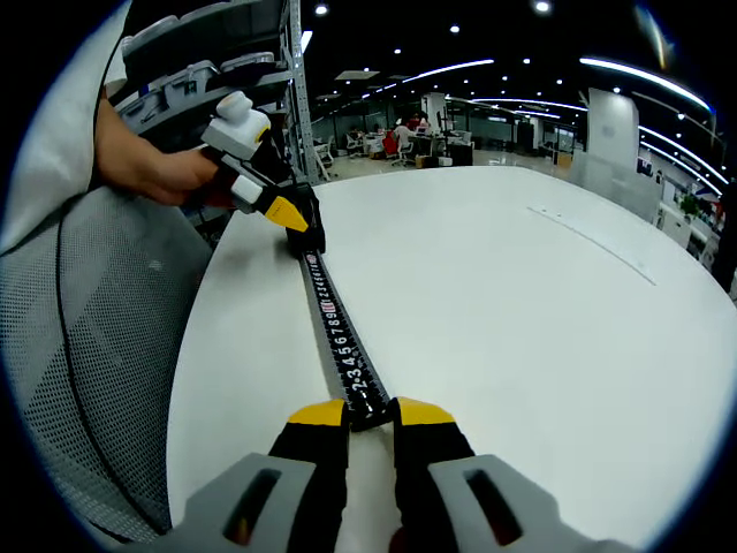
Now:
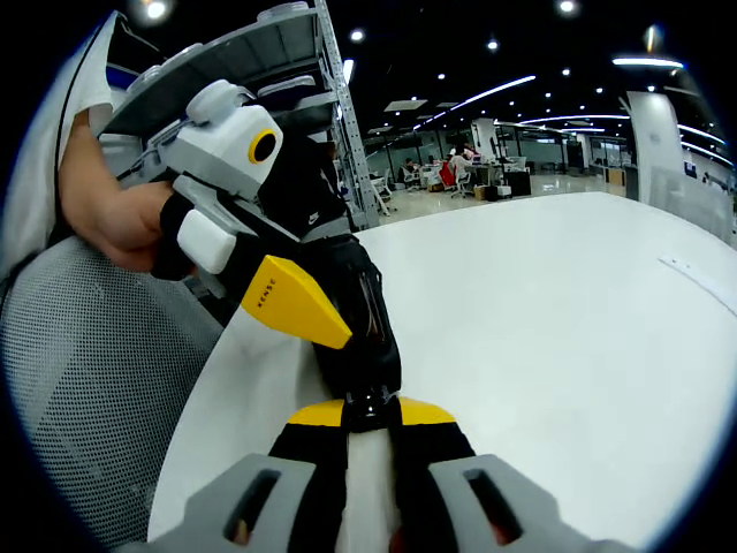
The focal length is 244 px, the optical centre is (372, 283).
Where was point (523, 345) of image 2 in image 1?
[389, 236]
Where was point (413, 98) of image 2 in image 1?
[366, 69]
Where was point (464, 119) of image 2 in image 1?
[415, 91]
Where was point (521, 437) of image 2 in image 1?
[378, 264]
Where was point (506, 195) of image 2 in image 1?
[446, 165]
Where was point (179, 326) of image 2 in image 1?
[182, 246]
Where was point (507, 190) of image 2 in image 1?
[448, 162]
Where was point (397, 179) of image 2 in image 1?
[340, 145]
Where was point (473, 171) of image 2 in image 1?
[417, 141]
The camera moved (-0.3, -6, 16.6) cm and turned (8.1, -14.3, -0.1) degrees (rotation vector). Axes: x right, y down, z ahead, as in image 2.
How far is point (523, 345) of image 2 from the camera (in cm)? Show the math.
Same point in image 1: (389, 236)
Lens distortion: too large to triangulate
Depth by eye: about 14.0 cm
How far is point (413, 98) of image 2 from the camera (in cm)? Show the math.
Same point in image 1: (366, 69)
Lens distortion: too large to triangulate
Depth by eye: about 418.2 cm
